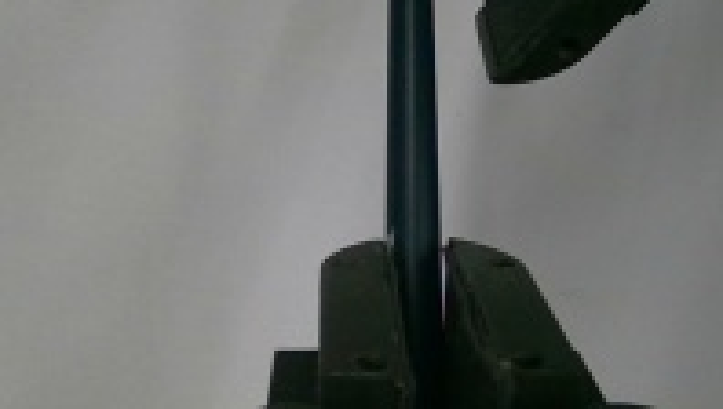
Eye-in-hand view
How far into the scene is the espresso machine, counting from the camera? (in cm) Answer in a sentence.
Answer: I can't see the espresso machine here.
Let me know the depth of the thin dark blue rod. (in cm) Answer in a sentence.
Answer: The image puts the thin dark blue rod at a depth of 9.4 cm.
